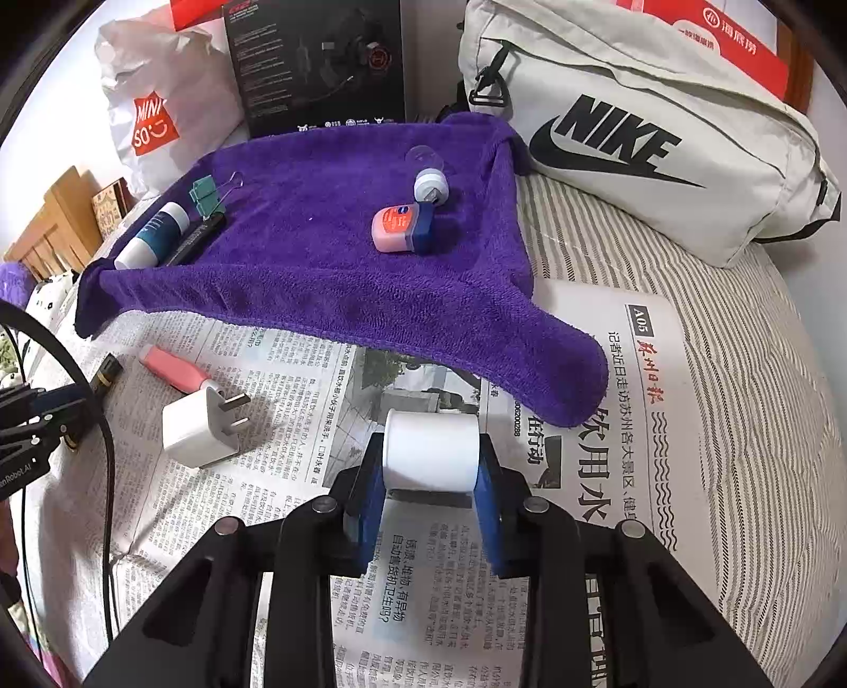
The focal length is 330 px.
Prompt: Would a person carrying the blue lid over to the grey Nike bag at [583, 118] have to move it toward the right or the left side of the photo?
Response: right

Prompt: State whether the white roll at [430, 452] lies to the right or left of the grey Nike bag at [583, 118] as seen in the image.
Response: left

Prompt: If a person carried the blue lid to the white roll, would they be moving it farther from the camera or closer to the camera?
Response: closer

